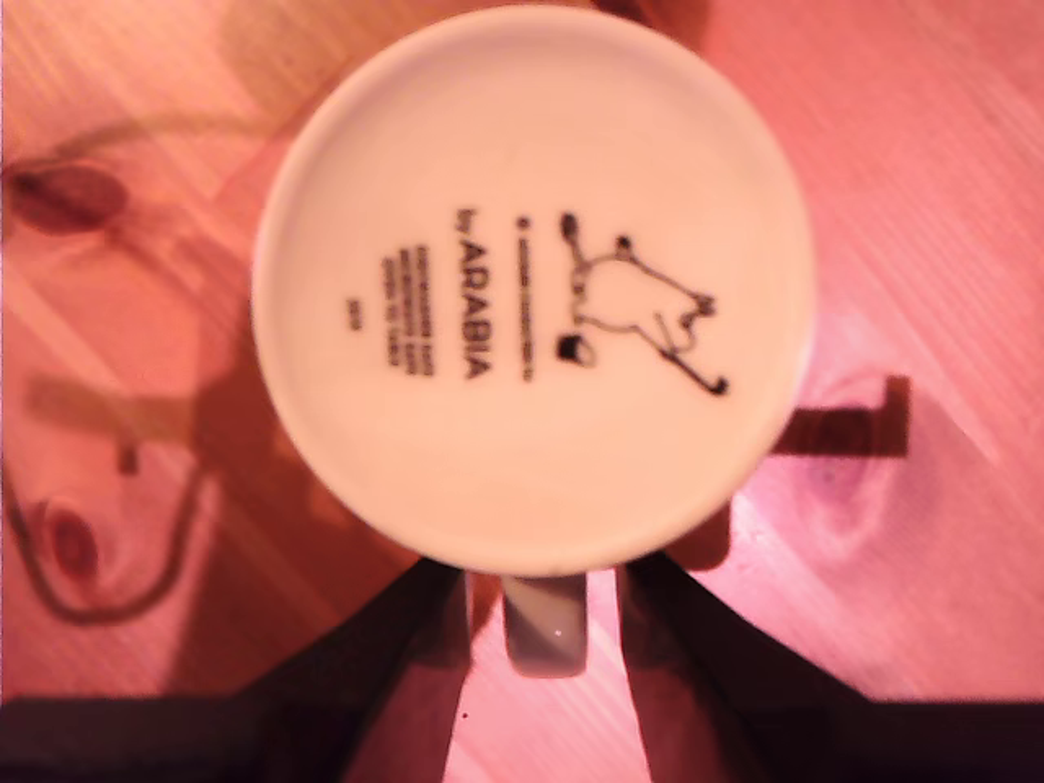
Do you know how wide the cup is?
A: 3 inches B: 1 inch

A

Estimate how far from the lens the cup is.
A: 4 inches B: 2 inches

A

